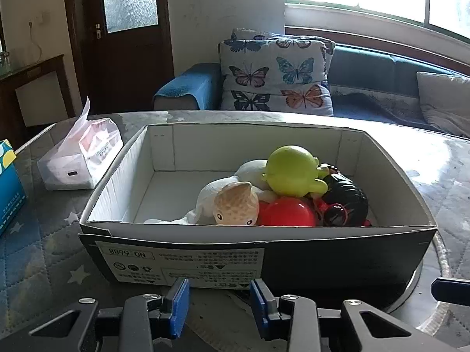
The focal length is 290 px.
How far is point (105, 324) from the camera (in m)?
0.089
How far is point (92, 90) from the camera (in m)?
2.107
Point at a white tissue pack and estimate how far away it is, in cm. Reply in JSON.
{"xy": [81, 159], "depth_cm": 33.3}
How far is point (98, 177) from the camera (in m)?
0.366
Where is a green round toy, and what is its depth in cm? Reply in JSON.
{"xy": [290, 171], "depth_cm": 24.6}
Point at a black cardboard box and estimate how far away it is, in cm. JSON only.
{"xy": [335, 257], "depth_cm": 19.2}
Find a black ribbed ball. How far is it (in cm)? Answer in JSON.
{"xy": [344, 199], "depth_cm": 24.7}
